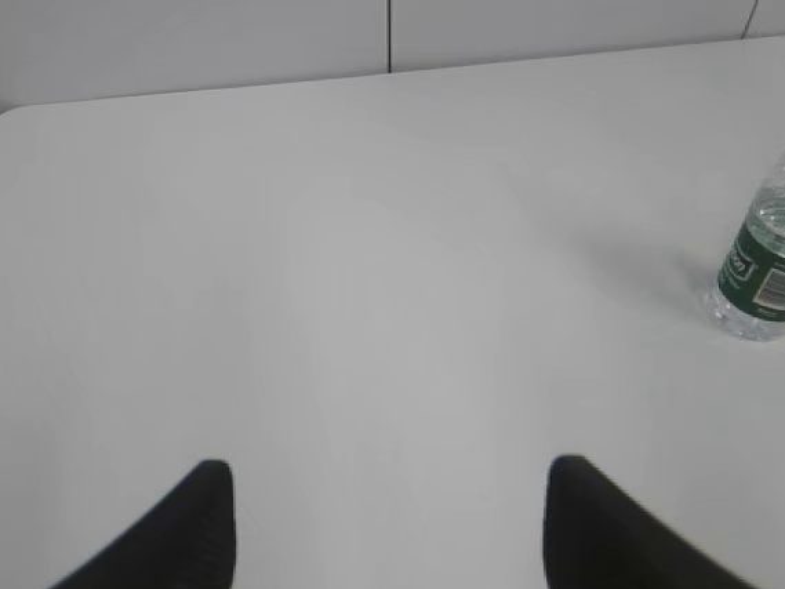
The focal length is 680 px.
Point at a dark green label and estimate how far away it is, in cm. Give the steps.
Position in the image: (771, 286)
Edges: (748, 314), (781, 256)
Apparent size = sqrt((781 - 748)**2 + (314 - 256)**2) = 67 px
Real size ~ 4.4 cm
Depth = focal length * real size / apparent size = 680 * 4.4 / 67 = 44.7 cm
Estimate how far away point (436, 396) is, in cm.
42.0
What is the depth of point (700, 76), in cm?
67.5
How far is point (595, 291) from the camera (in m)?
0.478
